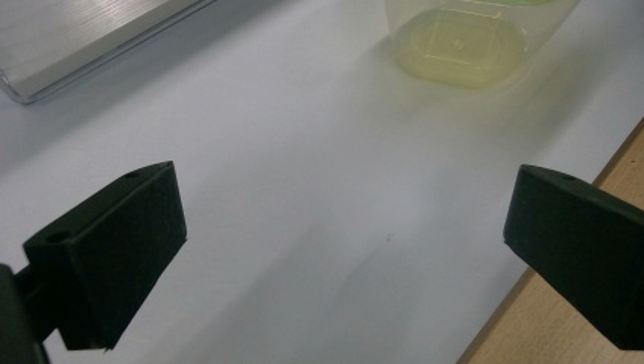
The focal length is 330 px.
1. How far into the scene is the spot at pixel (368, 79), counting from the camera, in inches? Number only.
7.1
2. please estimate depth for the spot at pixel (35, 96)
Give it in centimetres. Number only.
19.2
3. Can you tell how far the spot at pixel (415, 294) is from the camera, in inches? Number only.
4.8
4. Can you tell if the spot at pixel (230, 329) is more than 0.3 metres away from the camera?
No
